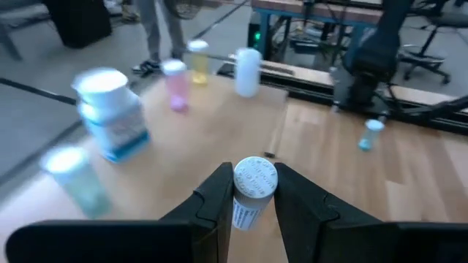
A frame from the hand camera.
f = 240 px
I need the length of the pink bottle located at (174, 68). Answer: 6.9cm.
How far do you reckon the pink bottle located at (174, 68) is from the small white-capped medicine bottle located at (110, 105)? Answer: 10.0cm.
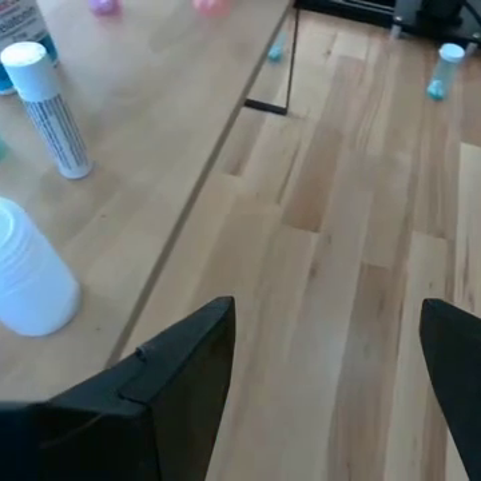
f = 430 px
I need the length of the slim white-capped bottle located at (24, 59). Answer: 7.2cm.
